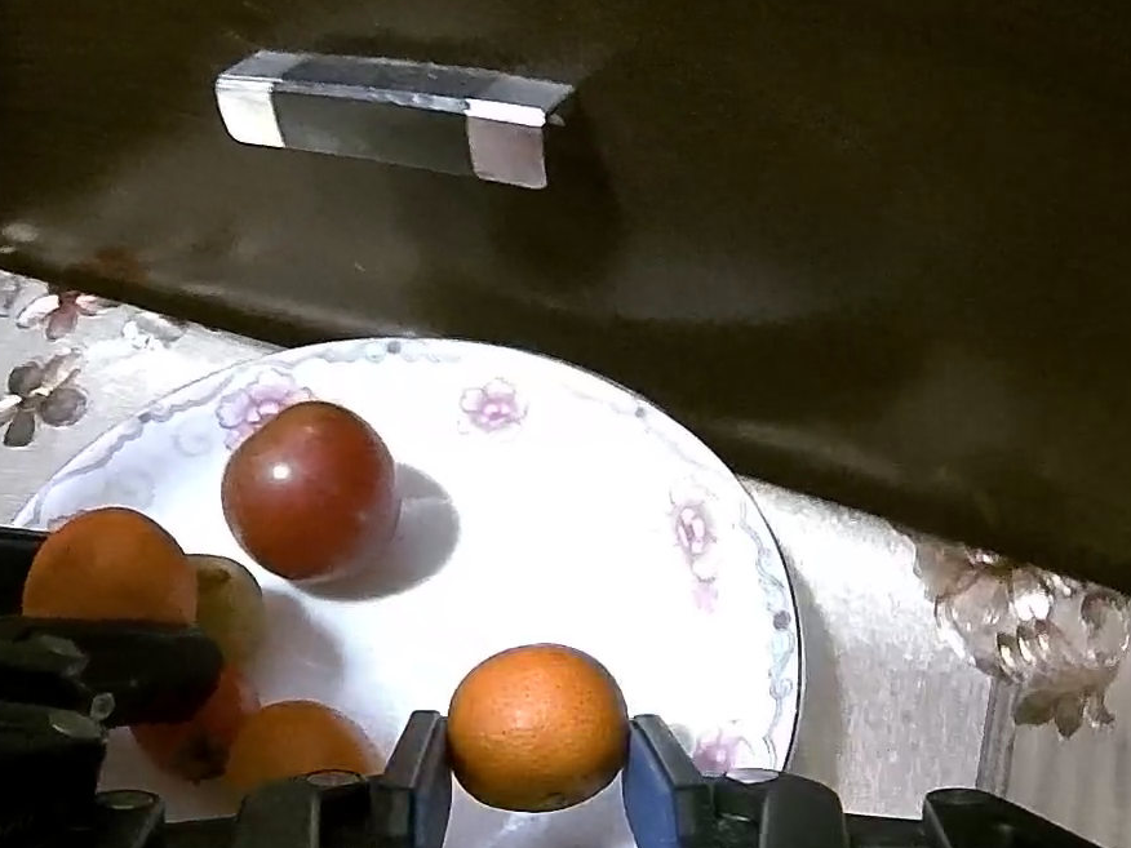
Any idea how wide the orange fruit at pixel (533, 727) is? Tell me briefly.
=> I'd put it at 26 mm.
So how far is the orange fruit at pixel (533, 727) from the white floral plate at pixel (563, 511)? Tell me briefly.
=> I get 108 mm.
What's the depth of the orange fruit at pixel (533, 727) in this frame? Tell me briefly.
=> Looks like 130 mm.
Tell me the distance between the camera and the white floral plate. Tell me briefly.
=> Looks like 233 mm.
